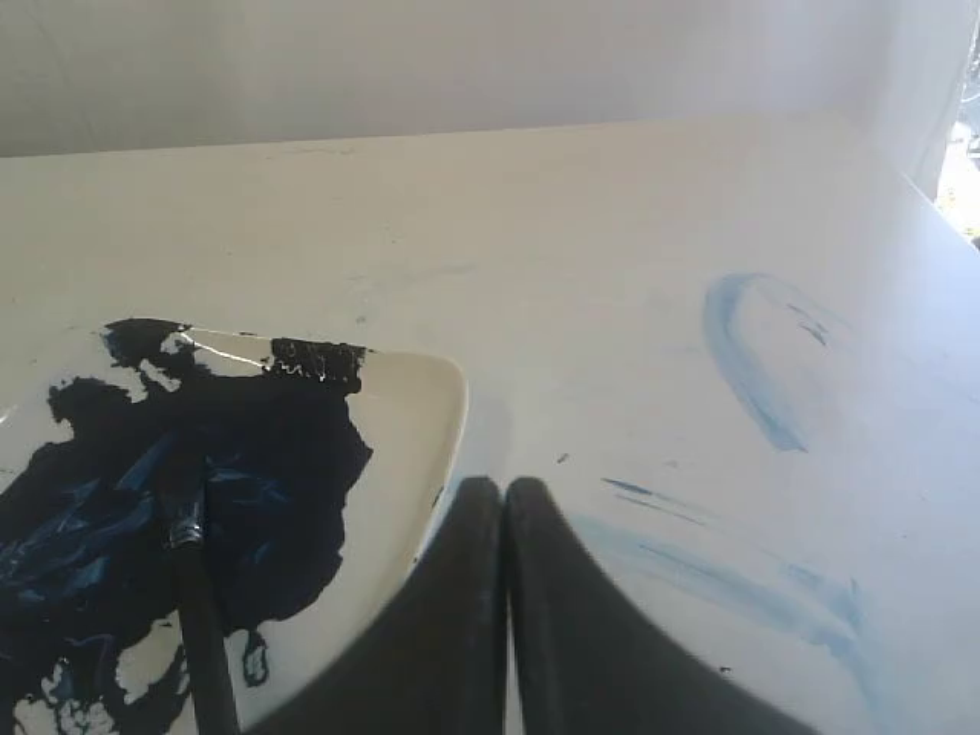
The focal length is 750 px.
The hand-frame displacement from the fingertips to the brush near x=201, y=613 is 10.9 cm left, 12.6 cm down and 13.4 cm forward.
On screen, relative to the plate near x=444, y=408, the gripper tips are lower.
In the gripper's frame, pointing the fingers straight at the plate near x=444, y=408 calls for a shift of 2.0 cm left and 8.2 cm down.
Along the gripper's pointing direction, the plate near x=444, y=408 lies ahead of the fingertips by 21.9 cm.
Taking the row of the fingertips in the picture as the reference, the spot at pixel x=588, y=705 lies below it.
